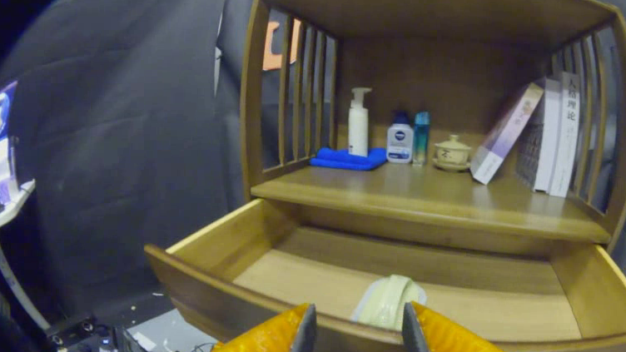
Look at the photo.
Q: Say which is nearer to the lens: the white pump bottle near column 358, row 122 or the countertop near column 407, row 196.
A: the countertop
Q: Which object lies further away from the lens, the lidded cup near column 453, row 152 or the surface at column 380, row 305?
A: the lidded cup near column 453, row 152
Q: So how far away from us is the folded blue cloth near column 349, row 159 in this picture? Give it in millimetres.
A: about 552 mm
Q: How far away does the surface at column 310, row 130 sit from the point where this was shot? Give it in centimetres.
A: about 57.9 cm
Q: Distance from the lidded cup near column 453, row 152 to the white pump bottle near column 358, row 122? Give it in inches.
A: about 8.6 in
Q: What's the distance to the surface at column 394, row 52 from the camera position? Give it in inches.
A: about 23.0 in
